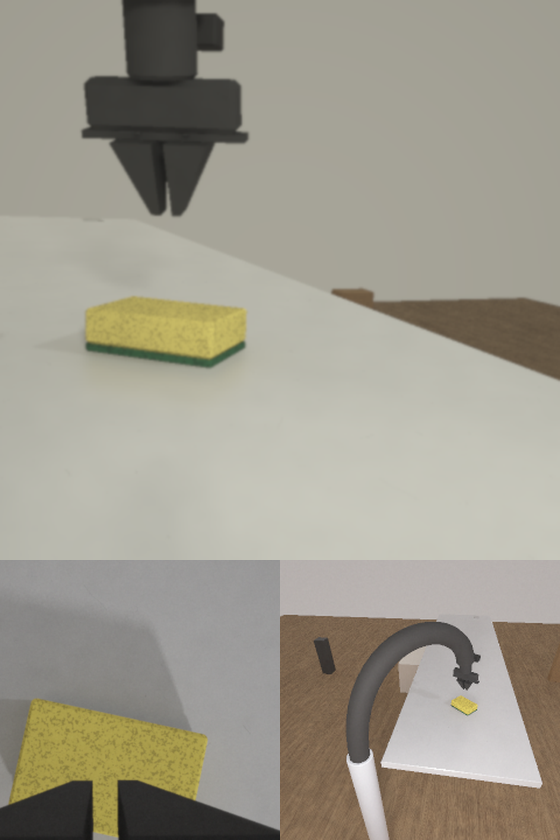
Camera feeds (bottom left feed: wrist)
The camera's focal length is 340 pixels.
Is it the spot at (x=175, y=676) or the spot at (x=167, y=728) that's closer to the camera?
The spot at (x=167, y=728) is closest.
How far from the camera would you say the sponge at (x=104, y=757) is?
Looks like 0.186 m.
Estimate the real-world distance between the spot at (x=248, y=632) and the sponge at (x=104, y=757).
Straight line: 0.125 m.
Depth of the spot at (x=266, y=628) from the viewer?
0.232 m, roughly.
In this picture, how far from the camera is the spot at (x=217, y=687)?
Depth: 0.227 m.
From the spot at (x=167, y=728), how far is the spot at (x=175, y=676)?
That's roughly 0.046 m.
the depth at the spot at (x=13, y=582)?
The depth is 0.215 m.
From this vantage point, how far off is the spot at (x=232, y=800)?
About 0.226 m.
